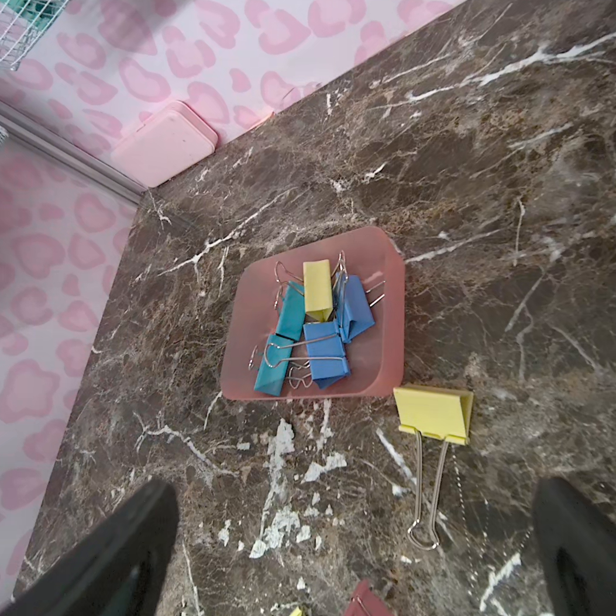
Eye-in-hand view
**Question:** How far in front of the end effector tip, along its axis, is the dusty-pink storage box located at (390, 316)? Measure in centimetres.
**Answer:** Something like 19.3cm.

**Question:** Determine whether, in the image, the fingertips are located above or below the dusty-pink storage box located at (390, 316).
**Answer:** The fingertips appear below the dusty-pink storage box located at (390, 316) in the image.

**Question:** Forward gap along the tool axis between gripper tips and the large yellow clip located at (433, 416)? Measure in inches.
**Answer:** Approx. 5.5in.

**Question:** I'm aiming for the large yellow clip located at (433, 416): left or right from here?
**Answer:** I'd say right.

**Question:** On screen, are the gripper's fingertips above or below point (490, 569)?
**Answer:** The gripper's fingertips appear above point (490, 569) in the picture.

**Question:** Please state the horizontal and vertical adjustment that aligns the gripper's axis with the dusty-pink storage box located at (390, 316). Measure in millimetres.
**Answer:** The gripper should go 29mm to the right and 69mm down.

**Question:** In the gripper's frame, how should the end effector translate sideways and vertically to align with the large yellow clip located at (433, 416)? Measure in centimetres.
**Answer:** The sideways and vertical offset from the gripper's axis to the large yellow clip located at (433, 416) is 5.6cm to the right and 11.3cm down.

